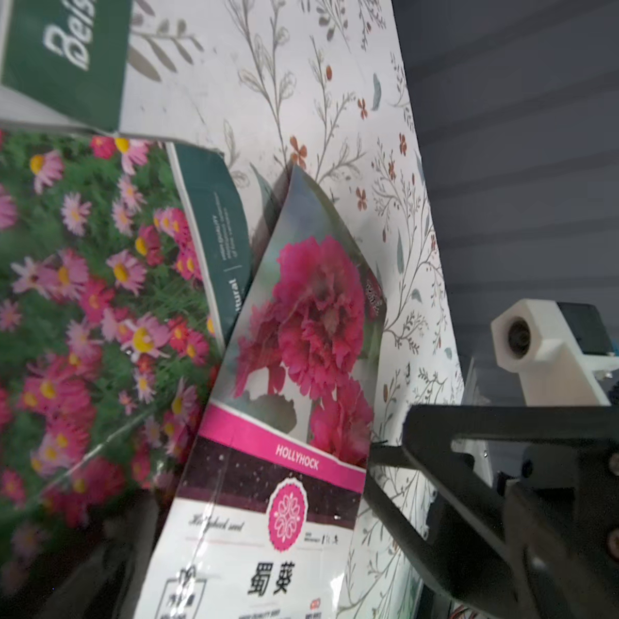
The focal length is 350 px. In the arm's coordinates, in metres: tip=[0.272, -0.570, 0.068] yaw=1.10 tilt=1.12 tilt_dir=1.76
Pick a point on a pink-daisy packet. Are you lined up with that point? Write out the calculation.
Pink-daisy packet: at (15, 322)
Going straight down, the gripper lands at: (225, 480)
Error right in the image ≈ -0.057 m
Error up in the image ≈ 0.045 m
Image right, in the arm's axes = (cos(yaw), sin(yaw)) = (cos(1.10), sin(1.10)) = (0.454, 0.891)
Image up, in the arm's axes = (-sin(yaw), cos(yaw)) = (-0.891, 0.454)
Move = error right · image right + error up · image up = -0.057 · (0.454, 0.891) + 0.045 · (-0.891, 0.454) = (-0.066, -0.030) m
New position = tip + move = (0.272, -0.570) + (-0.066, -0.030) = (0.206, -0.600) m
Length of the move = √((-0.066)² + (-0.030)²) = 0.072 m
Lined up (within 0.02 m)? 0.072 ≥ 0.02, so no
